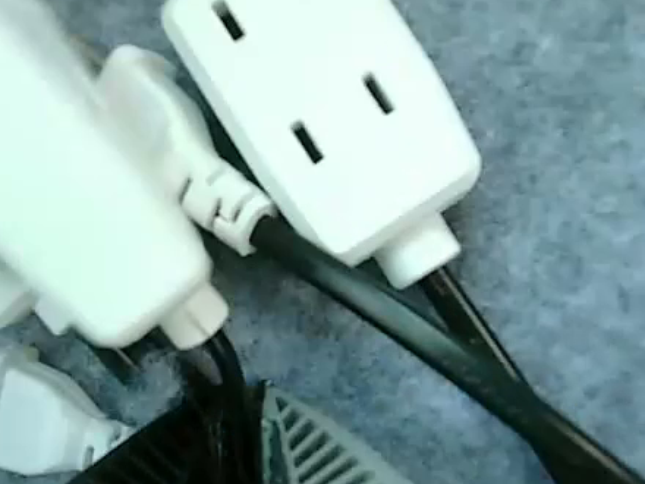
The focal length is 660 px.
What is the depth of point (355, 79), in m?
0.102
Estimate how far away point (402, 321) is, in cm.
10.0
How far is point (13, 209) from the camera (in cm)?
9.7
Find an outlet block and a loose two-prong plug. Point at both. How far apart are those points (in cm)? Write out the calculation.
Outlet block: at (324, 103), depth ≈ 10.3 cm
Loose two-prong plug: at (25, 411), depth ≈ 13.7 cm
Difference across the image ≈ 7.9 cm
Depth difference = 13.7 - 10.3 = 3.4 cm
Straight-line distance = √(difference across the image² + depth difference²) = √(7.9² + 3.4²) = 8.6 cm
